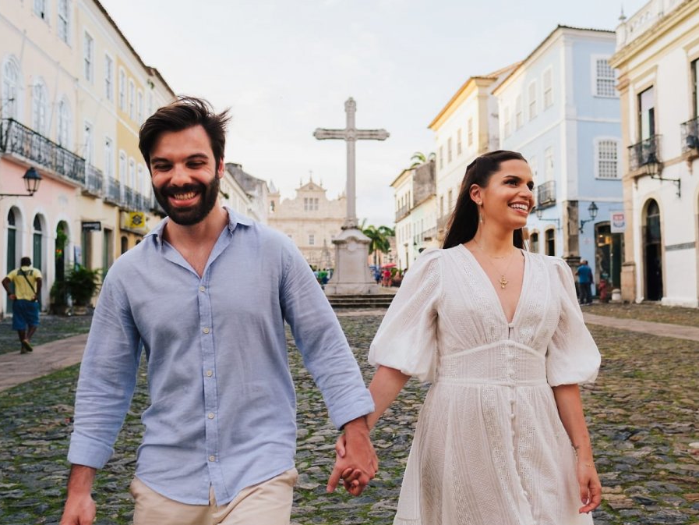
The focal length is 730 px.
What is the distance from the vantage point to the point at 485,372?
7.42ft

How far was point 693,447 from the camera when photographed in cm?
481

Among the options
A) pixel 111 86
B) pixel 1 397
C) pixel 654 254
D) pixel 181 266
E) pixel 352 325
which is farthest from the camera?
pixel 111 86

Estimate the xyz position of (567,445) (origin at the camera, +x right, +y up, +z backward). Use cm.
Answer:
(69, -58, -228)

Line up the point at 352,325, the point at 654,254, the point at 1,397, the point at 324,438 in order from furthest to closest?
the point at 654,254 → the point at 352,325 → the point at 1,397 → the point at 324,438

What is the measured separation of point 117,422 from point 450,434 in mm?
976

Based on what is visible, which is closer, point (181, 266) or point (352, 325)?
point (181, 266)

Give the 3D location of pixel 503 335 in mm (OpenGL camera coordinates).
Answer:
(484, -229, -2278)

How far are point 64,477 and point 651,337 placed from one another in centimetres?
1046

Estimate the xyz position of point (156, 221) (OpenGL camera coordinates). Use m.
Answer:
(-9.43, 2.01, -36.38)

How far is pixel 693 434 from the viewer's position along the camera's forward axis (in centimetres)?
518

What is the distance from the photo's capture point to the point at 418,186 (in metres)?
60.7

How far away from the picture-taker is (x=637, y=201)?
23453mm

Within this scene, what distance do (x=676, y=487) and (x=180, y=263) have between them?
327 cm

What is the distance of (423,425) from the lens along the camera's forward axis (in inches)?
92.5

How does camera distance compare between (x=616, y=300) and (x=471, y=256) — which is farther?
(x=616, y=300)

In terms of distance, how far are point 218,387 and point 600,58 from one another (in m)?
30.8

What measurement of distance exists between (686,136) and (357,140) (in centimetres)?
980

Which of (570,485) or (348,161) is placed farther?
(348,161)

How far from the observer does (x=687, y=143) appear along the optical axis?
19845mm

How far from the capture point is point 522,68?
111 feet

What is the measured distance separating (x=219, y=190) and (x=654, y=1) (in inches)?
919

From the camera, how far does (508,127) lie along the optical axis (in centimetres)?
3714
